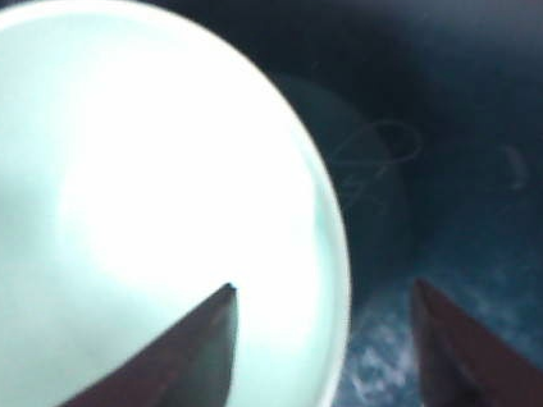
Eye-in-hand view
**Should a centred tool travel away from or towards the right side of the frame to grab the tray located at (516, 151)?**
towards

**If each half of the frame held a separate inventory, which half's inventory, right or left, would be missing the bowl located at (95, 242)?**
right

